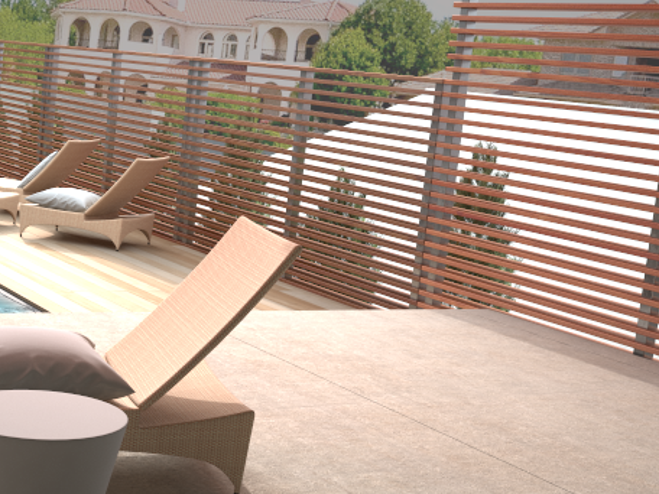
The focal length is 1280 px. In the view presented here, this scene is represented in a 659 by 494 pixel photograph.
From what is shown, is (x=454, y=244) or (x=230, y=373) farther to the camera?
(x=454, y=244)

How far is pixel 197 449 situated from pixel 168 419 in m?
0.14

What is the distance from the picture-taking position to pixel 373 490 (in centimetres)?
431

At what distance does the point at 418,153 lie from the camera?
893 centimetres

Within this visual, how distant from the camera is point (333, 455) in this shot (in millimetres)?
4649

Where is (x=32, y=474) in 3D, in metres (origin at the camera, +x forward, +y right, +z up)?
(3.16, -0.74, -0.57)

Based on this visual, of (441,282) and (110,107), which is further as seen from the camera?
(110,107)

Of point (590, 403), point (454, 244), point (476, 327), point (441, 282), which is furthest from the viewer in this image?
point (454, 244)

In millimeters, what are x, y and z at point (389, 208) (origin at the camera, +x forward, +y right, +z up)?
(9197, 426, 274)

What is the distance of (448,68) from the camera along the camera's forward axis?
8.68 m

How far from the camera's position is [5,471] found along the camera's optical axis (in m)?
3.15

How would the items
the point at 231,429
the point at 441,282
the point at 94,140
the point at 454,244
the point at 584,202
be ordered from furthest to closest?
the point at 584,202 → the point at 94,140 → the point at 454,244 → the point at 441,282 → the point at 231,429

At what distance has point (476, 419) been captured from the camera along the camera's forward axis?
17.8 feet

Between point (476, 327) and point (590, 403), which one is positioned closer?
point (590, 403)

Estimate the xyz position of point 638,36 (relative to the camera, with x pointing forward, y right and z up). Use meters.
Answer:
(7.31, 1.73, 1.18)

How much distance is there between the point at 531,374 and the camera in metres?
6.44

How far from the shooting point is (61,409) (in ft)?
11.2

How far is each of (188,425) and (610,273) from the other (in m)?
4.12

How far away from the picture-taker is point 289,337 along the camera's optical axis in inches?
263

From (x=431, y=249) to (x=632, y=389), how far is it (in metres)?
2.69

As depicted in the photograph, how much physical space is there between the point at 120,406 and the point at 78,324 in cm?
257

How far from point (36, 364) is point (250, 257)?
2.71ft

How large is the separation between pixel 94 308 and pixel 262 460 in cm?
414
